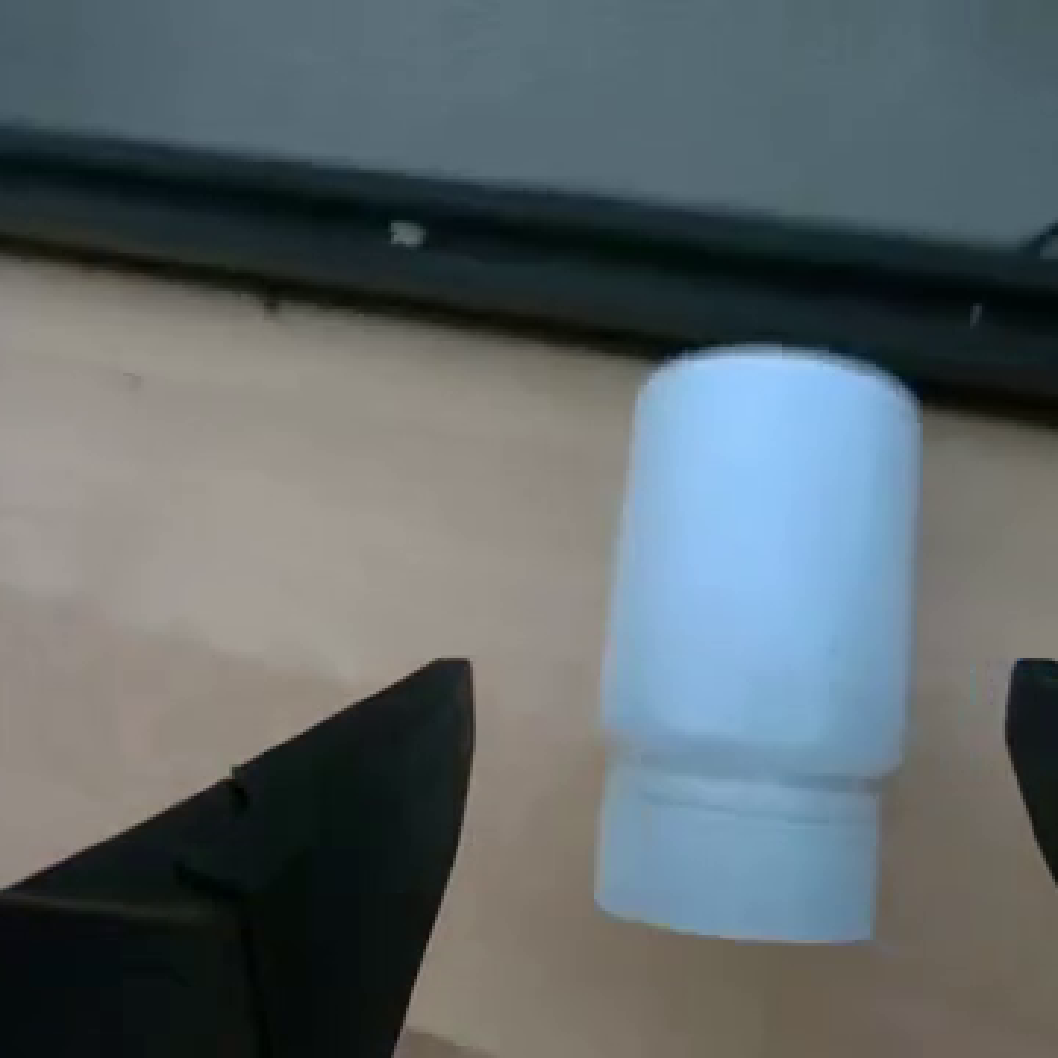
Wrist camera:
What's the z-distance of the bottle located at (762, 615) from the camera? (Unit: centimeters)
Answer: 12.3 cm
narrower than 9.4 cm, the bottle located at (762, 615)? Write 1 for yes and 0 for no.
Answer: 1
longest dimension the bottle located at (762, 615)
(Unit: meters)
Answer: 0.077 m
